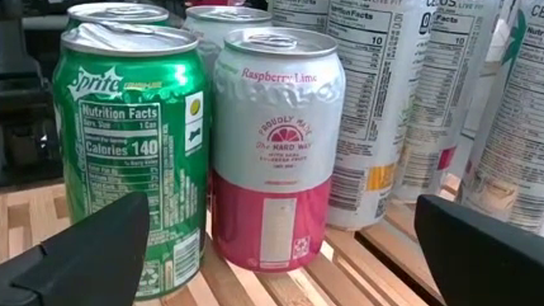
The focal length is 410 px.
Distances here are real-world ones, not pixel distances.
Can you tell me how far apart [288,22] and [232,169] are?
12.2cm

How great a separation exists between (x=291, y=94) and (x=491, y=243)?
0.356 ft

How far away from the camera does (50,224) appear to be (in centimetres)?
24.8

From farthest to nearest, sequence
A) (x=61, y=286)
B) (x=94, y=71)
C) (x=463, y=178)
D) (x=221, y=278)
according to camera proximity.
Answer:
(x=463, y=178), (x=221, y=278), (x=94, y=71), (x=61, y=286)

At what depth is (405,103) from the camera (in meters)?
0.234

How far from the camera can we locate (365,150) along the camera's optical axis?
0.785 feet

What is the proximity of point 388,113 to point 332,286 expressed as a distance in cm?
9.9

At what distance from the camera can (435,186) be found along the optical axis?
29.8 cm

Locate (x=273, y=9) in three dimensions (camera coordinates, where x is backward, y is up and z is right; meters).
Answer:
(-0.273, 0.097, 0.001)

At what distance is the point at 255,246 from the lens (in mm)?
212

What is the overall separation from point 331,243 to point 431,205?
16.1 cm

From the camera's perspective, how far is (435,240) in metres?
0.099

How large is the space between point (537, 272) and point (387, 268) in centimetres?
17.8

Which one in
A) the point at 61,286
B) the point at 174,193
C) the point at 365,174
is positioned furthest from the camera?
the point at 365,174

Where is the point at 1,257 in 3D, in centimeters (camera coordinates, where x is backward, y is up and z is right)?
(-21.9, -5.7, -14.8)

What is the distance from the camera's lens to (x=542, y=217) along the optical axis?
24.5 centimetres

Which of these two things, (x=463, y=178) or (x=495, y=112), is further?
(x=463, y=178)

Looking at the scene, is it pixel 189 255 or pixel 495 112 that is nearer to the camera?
pixel 189 255

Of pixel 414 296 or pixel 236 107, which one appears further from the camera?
pixel 414 296

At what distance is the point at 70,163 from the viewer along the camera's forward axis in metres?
0.164

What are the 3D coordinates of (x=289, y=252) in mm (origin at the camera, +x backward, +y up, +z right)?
(-216, -51, 9)

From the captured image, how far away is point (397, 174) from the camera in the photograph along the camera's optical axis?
0.289m

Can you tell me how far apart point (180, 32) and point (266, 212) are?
0.093 m
